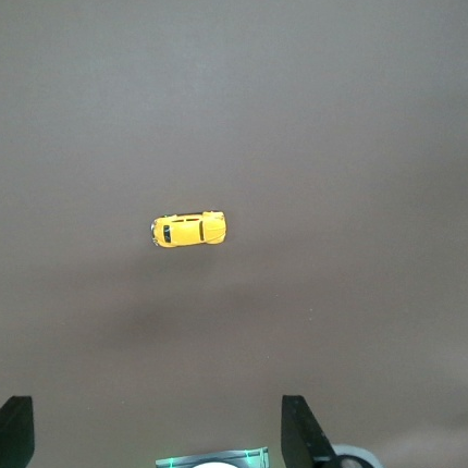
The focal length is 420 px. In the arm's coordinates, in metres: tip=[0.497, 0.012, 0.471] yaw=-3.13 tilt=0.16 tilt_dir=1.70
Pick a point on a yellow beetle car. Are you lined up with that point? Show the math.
Yellow beetle car: pixel (189, 228)
Where the gripper would land: (171, 205)
Error right in the picture ~ 0.025 m
Error up in the picture ~ -0.027 m
Picture right, in the arm's axes = (cos(yaw), sin(yaw)) = (cos(-3.13), sin(-3.13)) = (-1.000, -0.012)
Picture up, in the arm's axes = (-sin(yaw), cos(yaw)) = (0.012, -1.000)
Move = error right * picture right + error up * picture up = 0.025 * (-1.000, -0.012) + (-0.027) * (0.012, -1.000) = (-0.025, 0.027) m
New position = tip + move = (0.497, 0.012) + (-0.025, 0.027) = (0.472, 0.039) m
Distance to move = sqrt((-0.025)**2 + 0.027**2) = 0.037 m
Lined up (within 0.02 m)? 0.037 >= 0.02, so no
